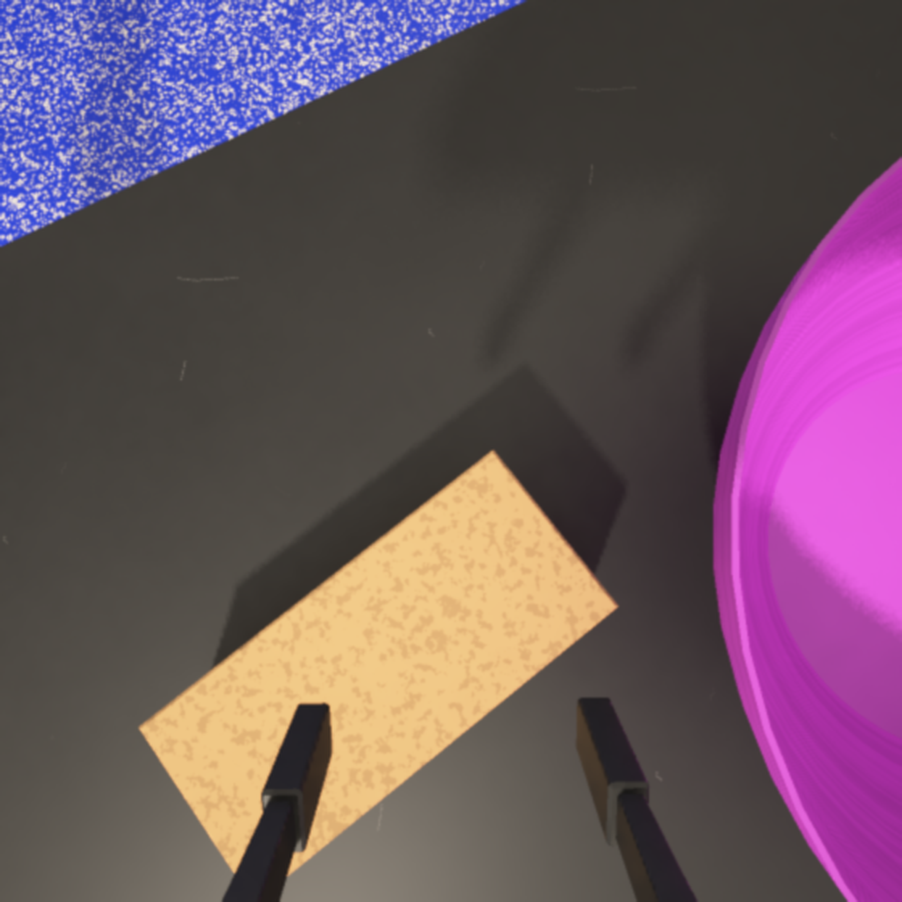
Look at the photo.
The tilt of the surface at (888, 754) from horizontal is 48 degrees.
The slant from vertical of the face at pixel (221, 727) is 90 degrees.
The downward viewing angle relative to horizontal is 82 degrees.
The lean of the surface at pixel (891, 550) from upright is 90 degrees.
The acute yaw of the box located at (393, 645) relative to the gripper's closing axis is 37 degrees.
